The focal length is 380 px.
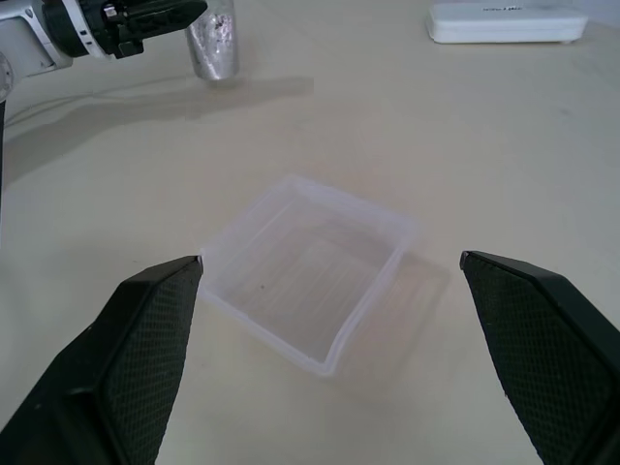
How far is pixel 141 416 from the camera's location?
0.066m

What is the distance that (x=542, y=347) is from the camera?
70mm

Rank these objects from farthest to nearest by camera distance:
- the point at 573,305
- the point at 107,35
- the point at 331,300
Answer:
the point at 107,35, the point at 331,300, the point at 573,305

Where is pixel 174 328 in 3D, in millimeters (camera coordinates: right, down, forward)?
(-28, 21, 82)

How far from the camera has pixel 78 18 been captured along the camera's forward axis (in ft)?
1.120

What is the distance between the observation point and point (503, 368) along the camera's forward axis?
82 millimetres

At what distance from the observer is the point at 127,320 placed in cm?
6.6

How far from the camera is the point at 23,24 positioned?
33.9cm

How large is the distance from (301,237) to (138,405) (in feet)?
0.747

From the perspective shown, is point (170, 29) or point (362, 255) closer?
point (362, 255)

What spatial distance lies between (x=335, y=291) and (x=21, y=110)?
1.414ft

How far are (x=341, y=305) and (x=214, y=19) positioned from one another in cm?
32.7

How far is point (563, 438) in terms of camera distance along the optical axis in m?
0.064

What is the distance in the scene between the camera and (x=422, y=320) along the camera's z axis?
234mm

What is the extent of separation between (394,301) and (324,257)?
60 millimetres

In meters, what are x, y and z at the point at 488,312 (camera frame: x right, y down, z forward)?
(0.044, 0.019, 0.090)

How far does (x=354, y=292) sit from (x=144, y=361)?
19.8 centimetres

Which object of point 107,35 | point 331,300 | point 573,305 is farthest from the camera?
point 107,35

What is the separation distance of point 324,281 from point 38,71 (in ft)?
1.142

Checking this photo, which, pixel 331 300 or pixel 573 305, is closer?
pixel 573 305

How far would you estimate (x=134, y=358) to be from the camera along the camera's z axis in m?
0.064

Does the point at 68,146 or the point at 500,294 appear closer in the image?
the point at 500,294

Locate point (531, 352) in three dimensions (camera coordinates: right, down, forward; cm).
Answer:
(4.4, 2.3, 7.3)
